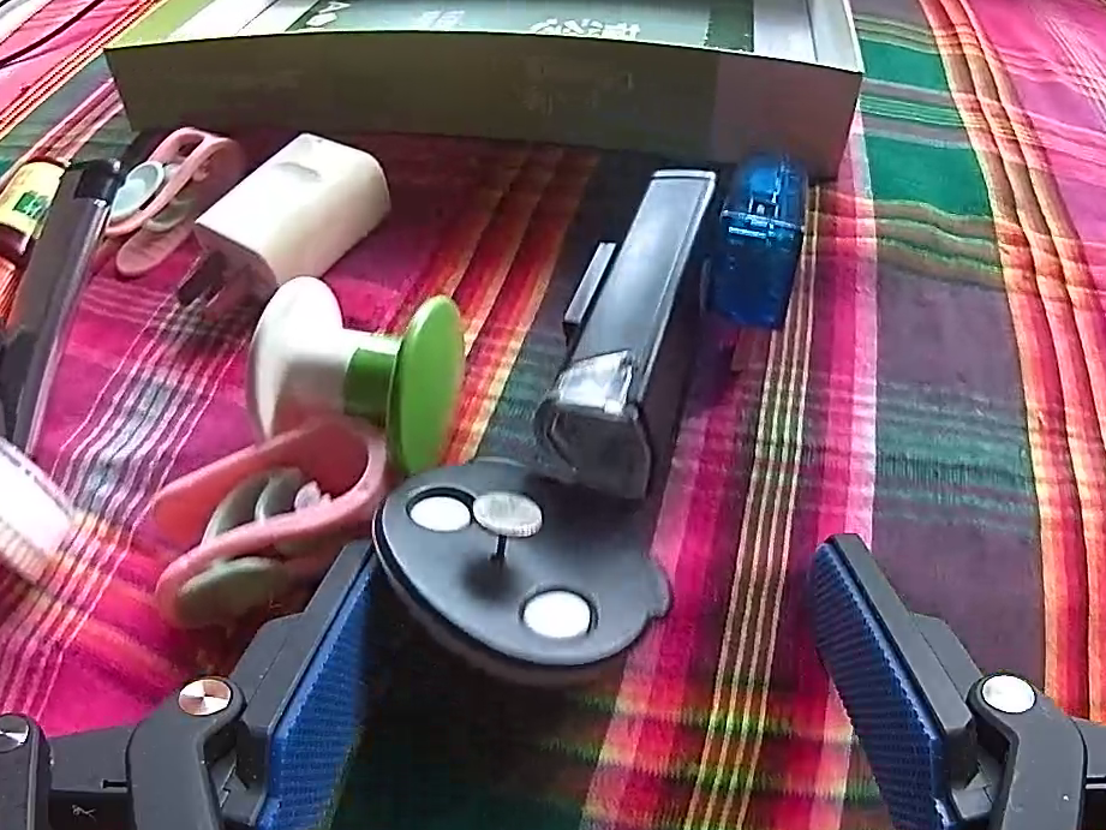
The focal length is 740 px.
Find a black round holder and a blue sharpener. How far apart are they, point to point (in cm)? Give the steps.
Black round holder: pixel (518, 585), depth ≈ 10.2 cm
Blue sharpener: pixel (758, 244), depth ≈ 13.0 cm
Gap in the image plane ≈ 6.6 cm
Depth gap = 13.0 - 10.2 = 2.8 cm
Total distance = √(gap in the image plane² + depth gap²) = √(6.6² + 2.8²) = 7.2 cm
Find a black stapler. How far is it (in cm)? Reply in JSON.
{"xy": [632, 335], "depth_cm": 12.4}
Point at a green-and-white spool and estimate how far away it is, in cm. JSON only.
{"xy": [362, 371], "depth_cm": 12.2}
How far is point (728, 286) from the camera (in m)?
0.134
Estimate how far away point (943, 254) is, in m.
0.175
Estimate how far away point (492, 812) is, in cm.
9.7
